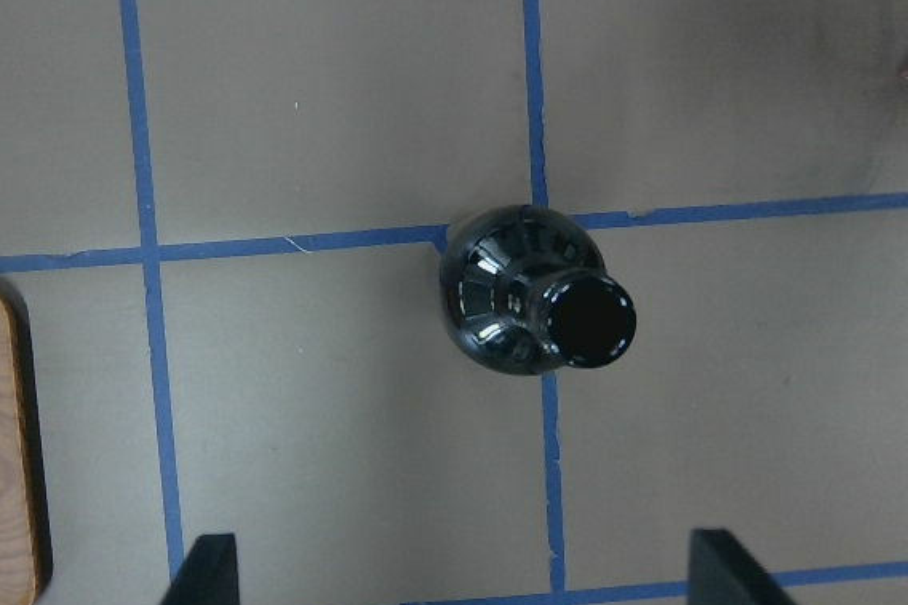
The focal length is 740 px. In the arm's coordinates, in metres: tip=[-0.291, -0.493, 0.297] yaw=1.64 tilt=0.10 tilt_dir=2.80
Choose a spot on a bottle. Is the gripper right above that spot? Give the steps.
Bottle: pixel (533, 304)
Going straight down, the gripper lands at: (406, 364)
Offset right in the picture ≈ 0.030 m
Offset up in the picture ≈ 0.049 m
Picture right, in the arm's axes = (cos(yaw), sin(yaw)) = (cos(1.64), sin(1.64)) = (-0.069, 0.998)
Picture up, in the arm's axes = (-sin(yaw), cos(yaw)) = (-0.998, -0.069)
Move = offset right × picture right + offset up × picture up = 0.030 × (-0.069, 0.998) + 0.049 × (-0.998, -0.069) = (-0.051, 0.027) m
Goal = tip + move = (-0.291, -0.493) + (-0.051, 0.027) = (-0.342, -0.466) m
Distance to move = √((-0.051)² + 0.027²) = 0.058 m
Lined up (within 0.02 m)? 0.058 ≥ 0.02, so no
